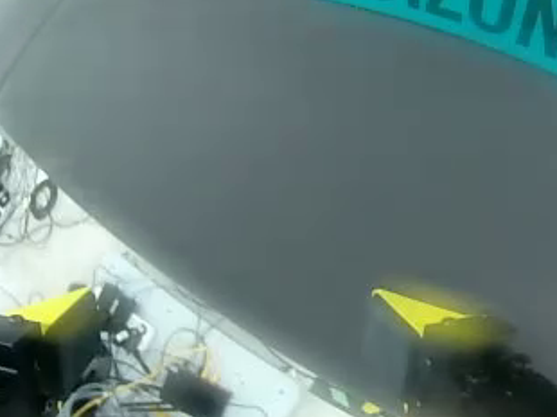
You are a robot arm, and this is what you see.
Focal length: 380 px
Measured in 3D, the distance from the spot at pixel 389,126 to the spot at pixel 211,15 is 31.3 centimeters.
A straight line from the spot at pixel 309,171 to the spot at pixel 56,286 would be 144.2 centimeters long.
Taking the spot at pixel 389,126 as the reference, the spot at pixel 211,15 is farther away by 11.7 centimeters.
